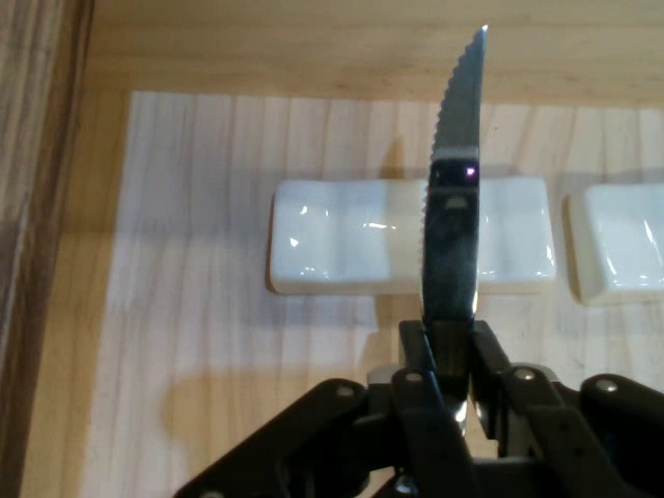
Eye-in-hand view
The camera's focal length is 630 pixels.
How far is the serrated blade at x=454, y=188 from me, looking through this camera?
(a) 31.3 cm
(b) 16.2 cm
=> (b)
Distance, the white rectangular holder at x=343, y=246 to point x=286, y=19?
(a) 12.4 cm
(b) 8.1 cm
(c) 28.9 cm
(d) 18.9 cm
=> (b)
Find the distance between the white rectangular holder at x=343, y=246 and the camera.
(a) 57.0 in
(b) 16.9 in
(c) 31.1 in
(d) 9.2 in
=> (d)
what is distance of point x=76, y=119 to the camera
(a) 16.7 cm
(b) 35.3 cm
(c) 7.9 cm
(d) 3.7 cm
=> (a)
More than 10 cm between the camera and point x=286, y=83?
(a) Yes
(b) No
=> (a)
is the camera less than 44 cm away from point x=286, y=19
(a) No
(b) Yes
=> (b)
